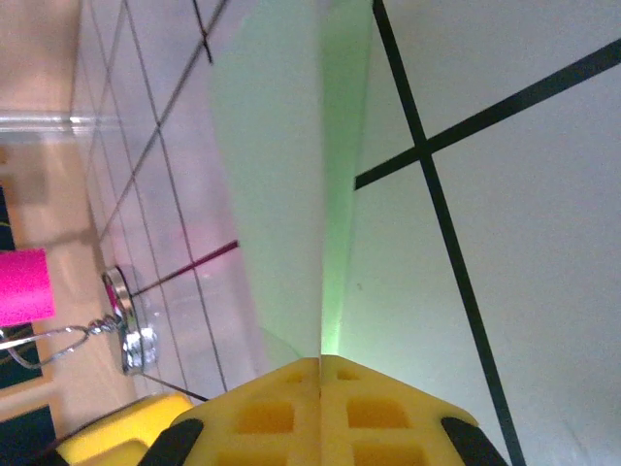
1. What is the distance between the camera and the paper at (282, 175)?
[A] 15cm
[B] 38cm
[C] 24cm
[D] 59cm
[A] 15cm
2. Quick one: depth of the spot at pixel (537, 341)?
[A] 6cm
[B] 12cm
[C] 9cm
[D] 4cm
[C] 9cm
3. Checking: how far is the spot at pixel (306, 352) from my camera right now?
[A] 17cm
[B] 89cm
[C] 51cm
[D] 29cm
[A] 17cm
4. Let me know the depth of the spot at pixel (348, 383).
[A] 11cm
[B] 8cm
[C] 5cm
[B] 8cm
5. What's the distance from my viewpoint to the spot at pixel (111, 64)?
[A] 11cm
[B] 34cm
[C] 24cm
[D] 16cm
[B] 34cm
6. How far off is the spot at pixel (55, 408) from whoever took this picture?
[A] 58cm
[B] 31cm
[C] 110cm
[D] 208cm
[A] 58cm
